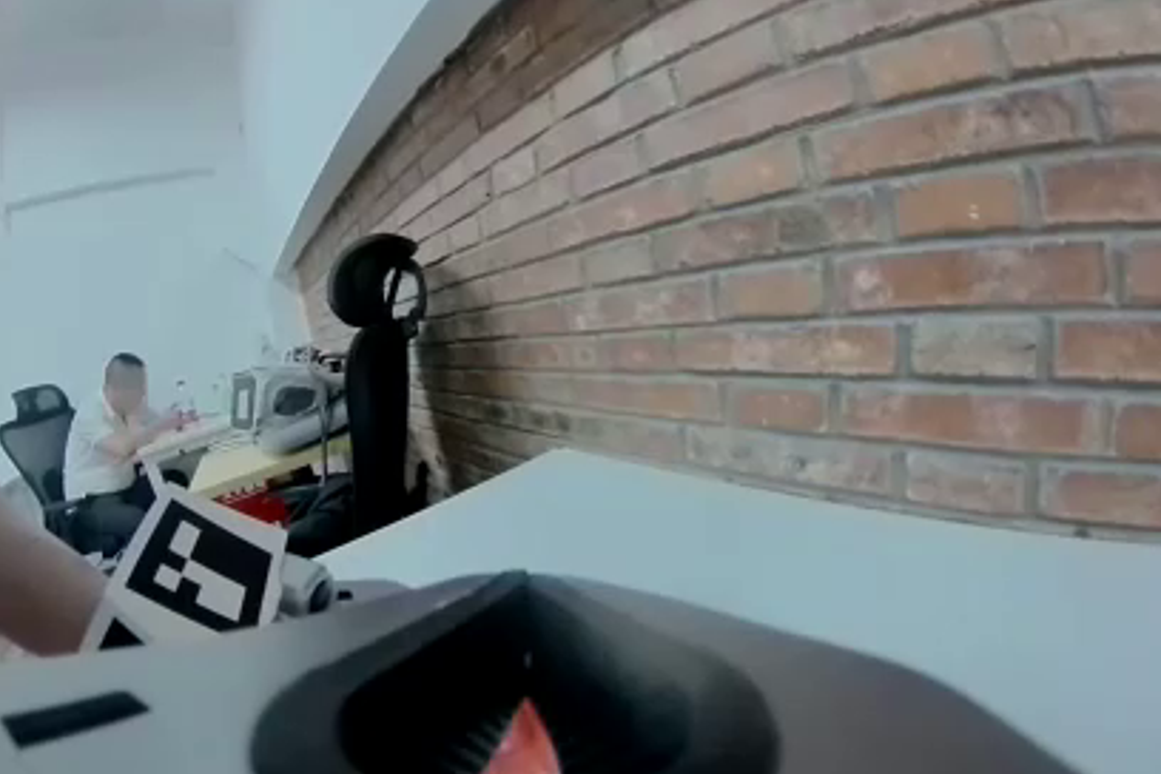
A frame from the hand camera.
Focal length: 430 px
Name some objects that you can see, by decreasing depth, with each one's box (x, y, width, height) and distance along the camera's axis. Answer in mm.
1. yellow desk: [191, 433, 159, 65], 989 mm
2. black office chair: [282, 233, 145, 325], 729 mm

